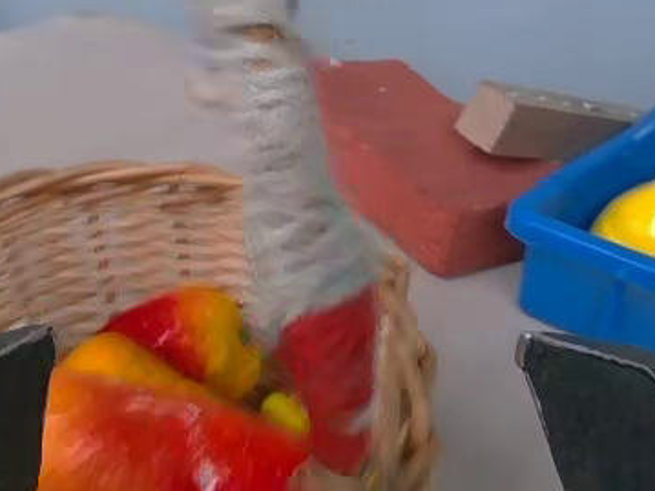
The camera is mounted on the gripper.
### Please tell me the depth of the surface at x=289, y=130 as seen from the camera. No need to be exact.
About 10 cm

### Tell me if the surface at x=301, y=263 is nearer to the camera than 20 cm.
Yes

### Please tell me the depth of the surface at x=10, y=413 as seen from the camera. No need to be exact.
About 8 cm

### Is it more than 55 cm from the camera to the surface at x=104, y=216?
No

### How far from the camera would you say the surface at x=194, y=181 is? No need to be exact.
About 26 cm

